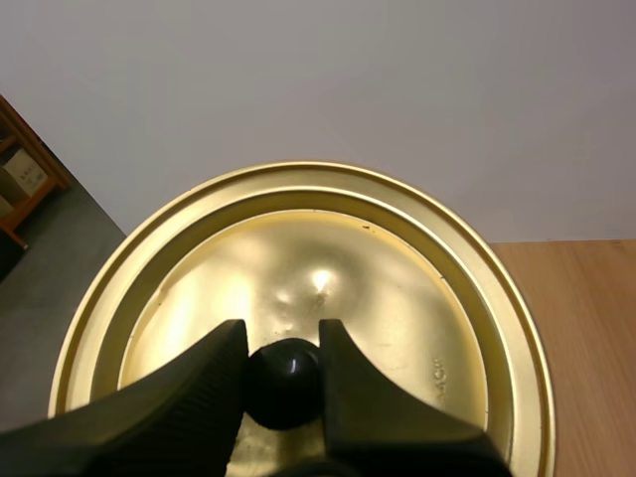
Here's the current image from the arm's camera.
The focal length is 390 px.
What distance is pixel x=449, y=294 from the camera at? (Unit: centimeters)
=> That's 14.9 cm.
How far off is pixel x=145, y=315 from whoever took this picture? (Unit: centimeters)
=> Roughly 15.3 cm from the viewpoint.
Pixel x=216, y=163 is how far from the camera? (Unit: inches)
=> That's 17.8 in.
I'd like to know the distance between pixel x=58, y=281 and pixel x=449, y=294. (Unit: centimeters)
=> Estimated: 208.8 cm.
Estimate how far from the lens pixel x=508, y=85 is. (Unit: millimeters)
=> Approximately 346 mm.
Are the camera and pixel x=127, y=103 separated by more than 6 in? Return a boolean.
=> True
